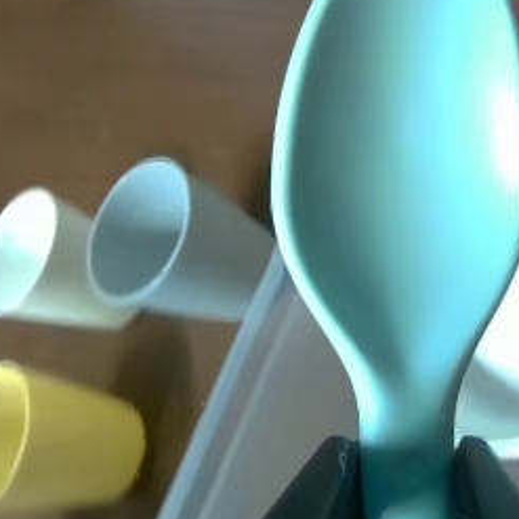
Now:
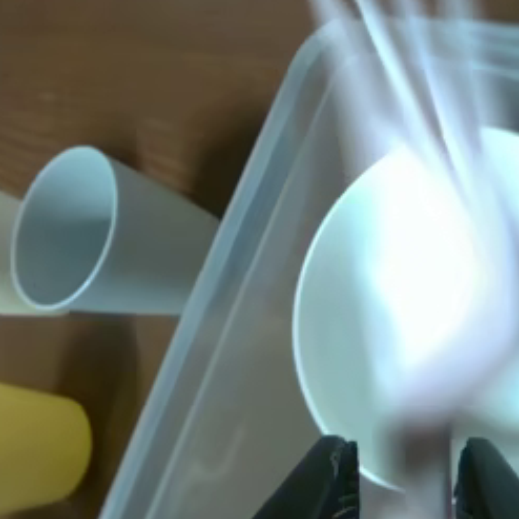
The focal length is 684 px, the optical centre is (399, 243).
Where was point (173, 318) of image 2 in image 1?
[233, 322]
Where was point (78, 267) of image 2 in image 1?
[150, 267]
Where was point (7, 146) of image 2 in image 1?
[71, 173]
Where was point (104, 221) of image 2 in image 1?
[174, 228]
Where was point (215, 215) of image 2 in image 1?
[269, 229]
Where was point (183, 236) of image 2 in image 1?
[245, 245]
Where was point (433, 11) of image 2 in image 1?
hidden
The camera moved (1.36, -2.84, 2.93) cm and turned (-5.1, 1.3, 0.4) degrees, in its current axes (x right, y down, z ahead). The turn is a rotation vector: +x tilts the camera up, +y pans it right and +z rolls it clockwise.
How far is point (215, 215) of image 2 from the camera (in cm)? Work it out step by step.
In image 1: (269, 229)
Lens distortion: small
With the camera's turn undone = (269, 229) rotated by (5.1, -1.3, -0.4) degrees = (252, 169)
Shift in y = 169 - 215 = -46 px
Pixels from centre = 169 - 243 = -74 px
Depth = (focal length × move down - pixels from centre × move ahead) / shift = (684 × (-2.84) - (-74) × 2.93) / (-46) = (-1942.56 - (-216.82)) / (-46) = -1725.74 / (-46) = 37.5 cm
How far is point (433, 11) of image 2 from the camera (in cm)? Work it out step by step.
In image 1: hidden, so can't triangulate
Depth ≈ 33.5 cm
